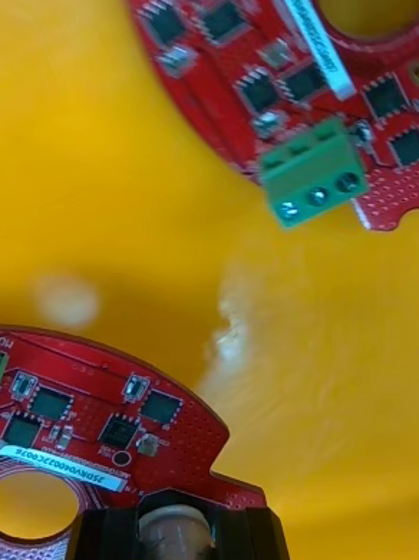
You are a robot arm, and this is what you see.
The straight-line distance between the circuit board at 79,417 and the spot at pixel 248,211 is 5.0 centimetres.
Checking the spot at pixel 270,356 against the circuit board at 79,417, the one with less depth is the circuit board at 79,417.
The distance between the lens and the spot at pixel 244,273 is 12.0 centimetres.
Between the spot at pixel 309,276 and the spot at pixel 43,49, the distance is 6.9 centimetres.
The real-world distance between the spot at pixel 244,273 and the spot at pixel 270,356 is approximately 2.5 centimetres.
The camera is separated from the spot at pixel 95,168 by 10.4 centimetres.
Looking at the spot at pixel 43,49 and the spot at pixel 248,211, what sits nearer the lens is the spot at pixel 43,49.
